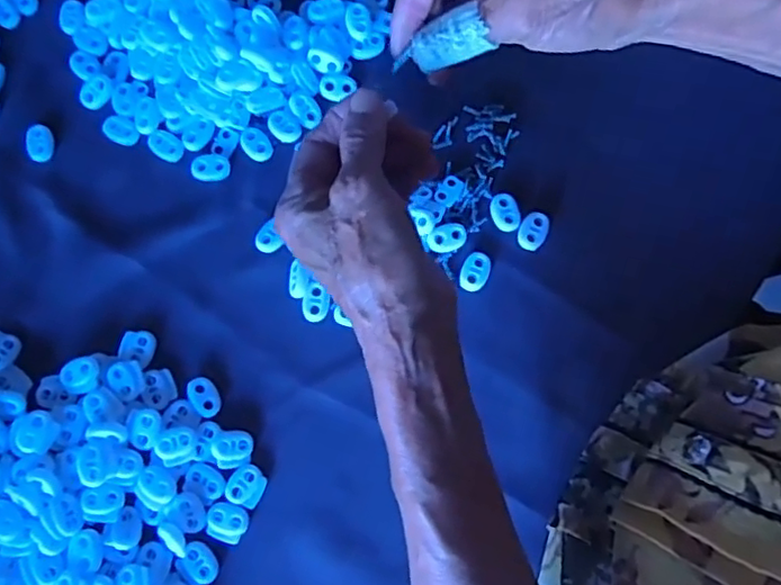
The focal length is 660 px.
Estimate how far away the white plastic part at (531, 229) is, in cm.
37.7
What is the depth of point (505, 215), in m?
0.377
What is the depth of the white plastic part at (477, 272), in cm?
37.3
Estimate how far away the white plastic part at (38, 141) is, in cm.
39.5
